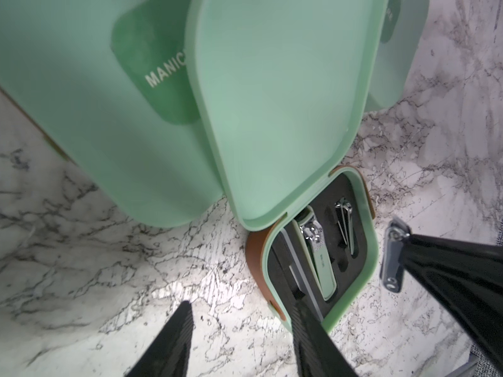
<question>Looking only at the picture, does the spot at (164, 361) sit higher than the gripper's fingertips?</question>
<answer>No.</answer>
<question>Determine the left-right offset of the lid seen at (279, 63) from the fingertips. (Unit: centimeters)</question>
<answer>Right 1.5 centimetres.</answer>
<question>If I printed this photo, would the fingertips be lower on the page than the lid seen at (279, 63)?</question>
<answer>Yes.</answer>
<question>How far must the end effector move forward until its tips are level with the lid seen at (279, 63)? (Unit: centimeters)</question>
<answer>2.8 centimetres.</answer>
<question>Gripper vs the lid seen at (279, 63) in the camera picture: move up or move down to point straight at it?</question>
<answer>Up.</answer>
